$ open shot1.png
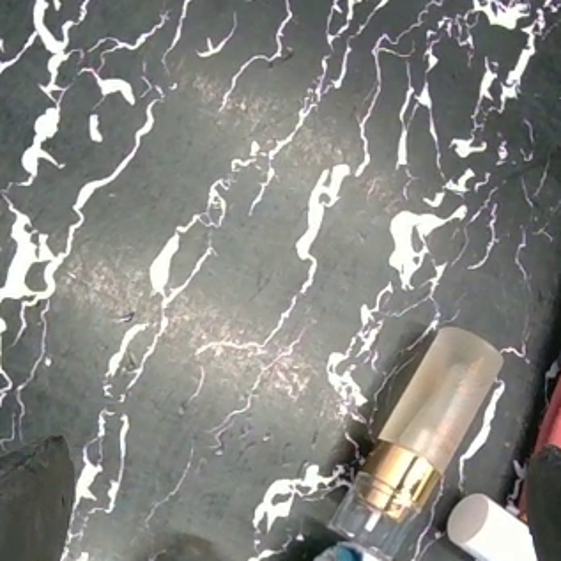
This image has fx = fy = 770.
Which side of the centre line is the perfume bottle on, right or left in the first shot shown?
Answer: right
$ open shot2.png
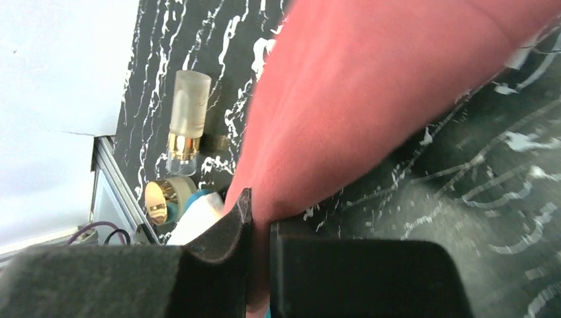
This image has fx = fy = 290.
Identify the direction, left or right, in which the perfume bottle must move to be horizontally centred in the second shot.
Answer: right
